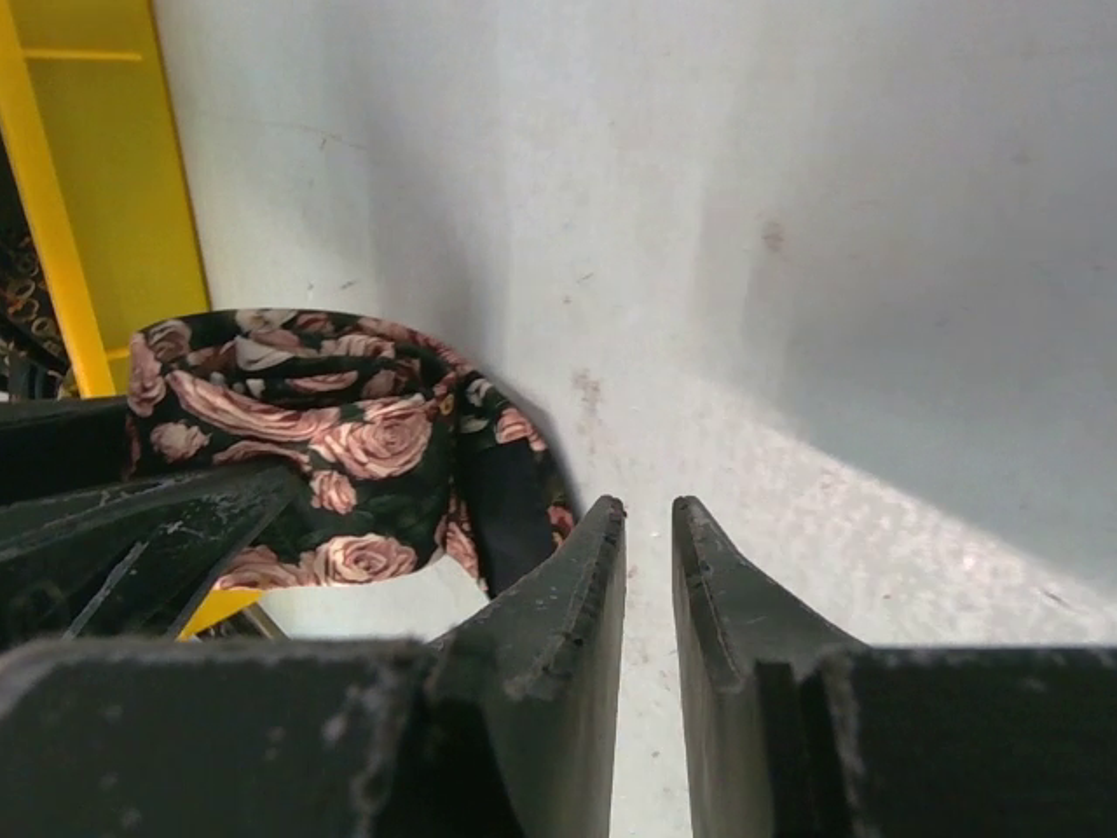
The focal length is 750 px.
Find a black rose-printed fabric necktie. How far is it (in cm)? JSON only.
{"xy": [325, 391], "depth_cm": 20.7}
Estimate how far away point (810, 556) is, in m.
0.16
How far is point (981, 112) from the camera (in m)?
0.12
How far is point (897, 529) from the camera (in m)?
0.15
